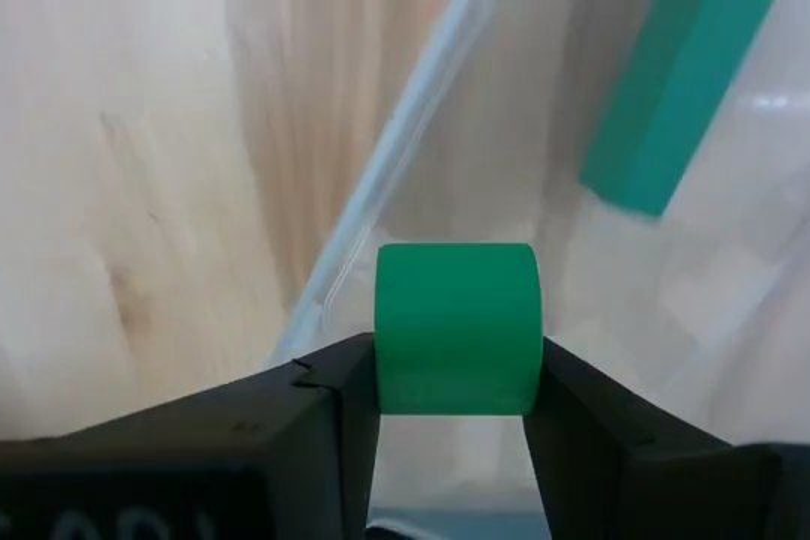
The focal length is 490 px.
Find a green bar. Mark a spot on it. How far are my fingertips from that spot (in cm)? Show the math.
Where the fingertips would meet: pixel (446, 359), depth ≈ 11.0 cm
Green bar: pixel (674, 98), depth ≈ 11.2 cm
Forward = object depth - fingertip depth = 11.2 - 11.0 = 0.2 cm
Right of the fingertips ≈ 5.4 cm
Down from the fingertips ≈ -6.0 cm
Total distance = √(forward² + right² + down²) = √(0.2² + 5.4² + (-6.0)²) = 8.1 cm
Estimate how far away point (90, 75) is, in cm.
12.9
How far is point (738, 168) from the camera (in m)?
0.14
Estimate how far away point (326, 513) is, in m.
0.06
